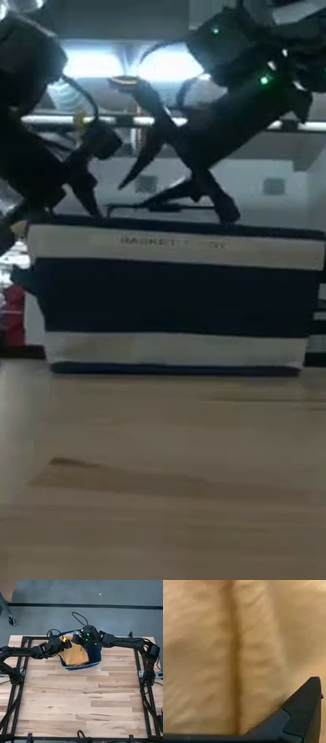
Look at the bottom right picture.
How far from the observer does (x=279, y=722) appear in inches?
2.57

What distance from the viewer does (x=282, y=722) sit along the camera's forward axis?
6.5 cm

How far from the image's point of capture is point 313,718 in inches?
2.74

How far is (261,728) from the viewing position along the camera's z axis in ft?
0.210

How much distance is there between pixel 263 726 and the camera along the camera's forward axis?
0.065 m

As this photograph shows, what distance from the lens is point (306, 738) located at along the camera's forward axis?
59 millimetres

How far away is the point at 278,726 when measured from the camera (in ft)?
0.209

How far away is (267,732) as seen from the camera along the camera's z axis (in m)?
0.062

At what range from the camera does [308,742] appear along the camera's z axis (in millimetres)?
62

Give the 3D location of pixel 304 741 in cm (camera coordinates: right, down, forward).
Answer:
(1.4, 1.9, 5.7)
